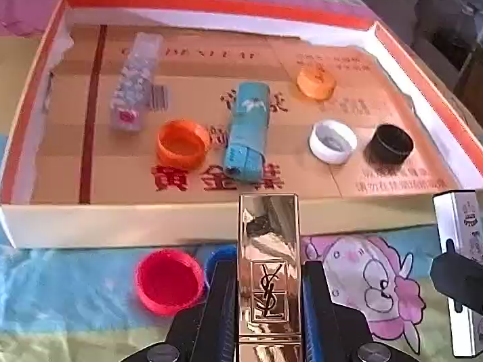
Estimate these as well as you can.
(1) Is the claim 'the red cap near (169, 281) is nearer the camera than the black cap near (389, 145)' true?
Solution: Yes.
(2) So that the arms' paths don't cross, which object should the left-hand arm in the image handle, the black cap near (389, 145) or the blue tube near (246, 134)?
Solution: The blue tube.
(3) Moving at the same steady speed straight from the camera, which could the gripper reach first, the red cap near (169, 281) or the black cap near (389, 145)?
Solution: The red cap.
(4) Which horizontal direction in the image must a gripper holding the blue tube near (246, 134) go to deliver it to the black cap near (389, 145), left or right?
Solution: Right.
